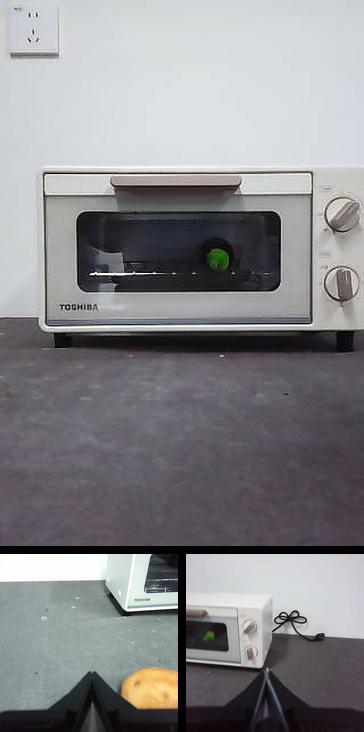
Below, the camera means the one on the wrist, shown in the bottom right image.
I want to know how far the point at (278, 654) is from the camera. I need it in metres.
0.613 m.
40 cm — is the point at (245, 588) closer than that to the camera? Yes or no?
No.
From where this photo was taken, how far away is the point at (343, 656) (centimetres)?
62.1 cm.
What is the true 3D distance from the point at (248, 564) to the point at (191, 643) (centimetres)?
43.6 cm.
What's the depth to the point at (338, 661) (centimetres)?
58.5 cm.
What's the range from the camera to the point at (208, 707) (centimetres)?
5.6 cm.
